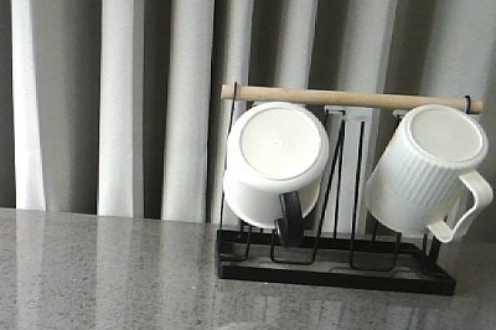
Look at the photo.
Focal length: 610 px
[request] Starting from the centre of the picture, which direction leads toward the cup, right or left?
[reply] right
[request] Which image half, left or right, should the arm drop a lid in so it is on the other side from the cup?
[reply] left
